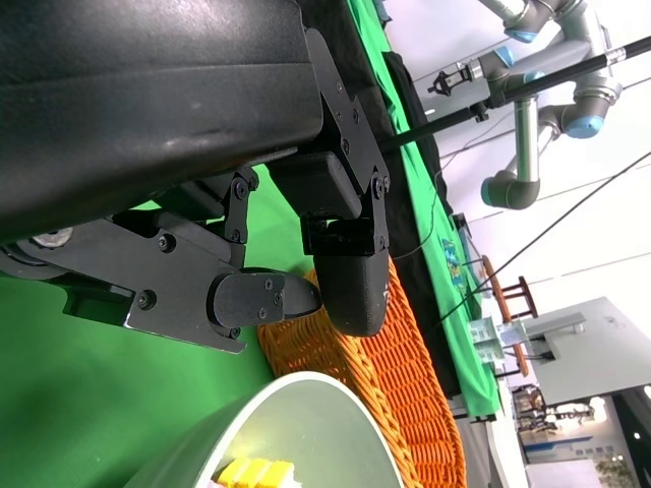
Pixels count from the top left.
**Question:** Which object has the greater depth, the point at 608,370 or the point at 183,250?
[a] the point at 608,370
[b] the point at 183,250
**Answer:** a

**Question:** Which object has the greater depth, the point at 113,168 or the point at 521,105?
[a] the point at 521,105
[b] the point at 113,168
**Answer:** a

**Question:** is the camera less than 11 ft away from the point at 619,36
[a] Yes
[b] No
**Answer:** a

**Question:** The point at 579,125 is how far from the point at 521,105?
[a] 1.9 ft
[b] 3.5 ft
[c] 0.5 ft
[d] 1.0 ft
**Answer:** d

**Question:** please estimate depth for the point at 525,25
[a] 8.4 ft
[b] 4.4 ft
**Answer:** b

**Question:** How far away from the viewer does the point at 579,125 sit?
[a] 4.6 ft
[b] 2.1 ft
**Answer:** a

